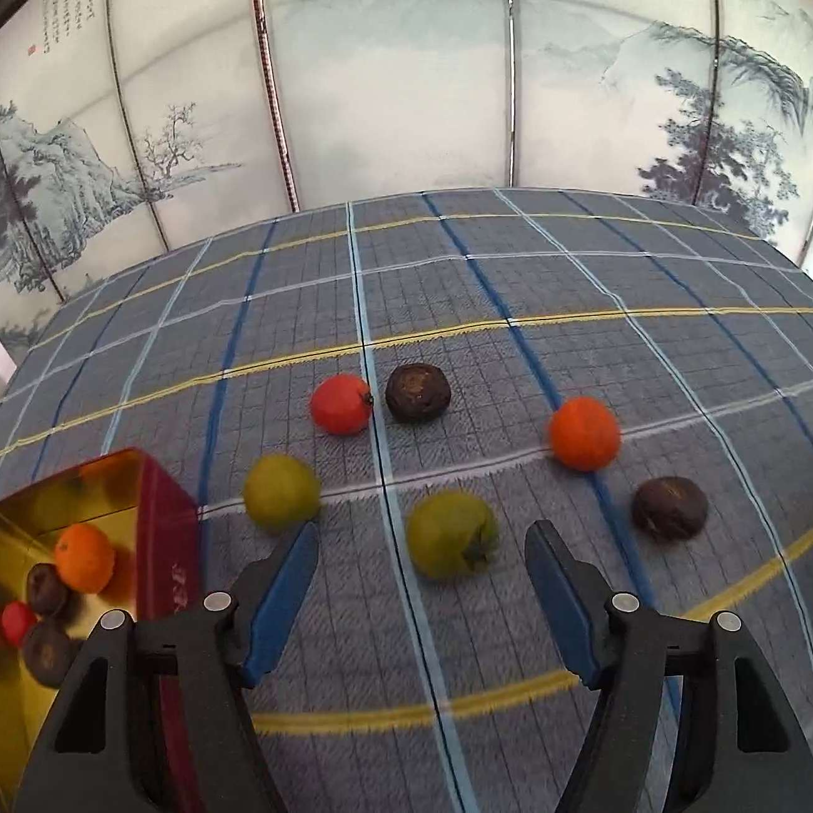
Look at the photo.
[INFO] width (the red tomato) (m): 0.034
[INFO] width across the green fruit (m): 0.038
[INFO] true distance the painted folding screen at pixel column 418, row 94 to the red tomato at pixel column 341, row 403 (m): 0.758
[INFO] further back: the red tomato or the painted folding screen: painted folding screen
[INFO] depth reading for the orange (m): 0.169
